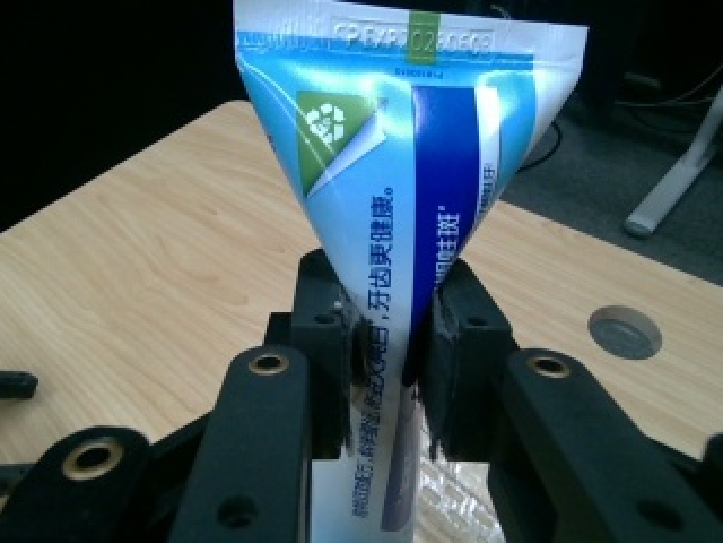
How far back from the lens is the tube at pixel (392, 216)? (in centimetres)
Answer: roughly 8 cm
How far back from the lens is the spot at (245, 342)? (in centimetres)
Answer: roughly 39 cm
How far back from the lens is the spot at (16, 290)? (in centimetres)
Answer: roughly 45 cm
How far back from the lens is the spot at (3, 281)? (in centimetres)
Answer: roughly 45 cm
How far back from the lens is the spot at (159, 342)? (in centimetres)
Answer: roughly 39 cm
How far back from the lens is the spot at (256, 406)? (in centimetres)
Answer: roughly 6 cm
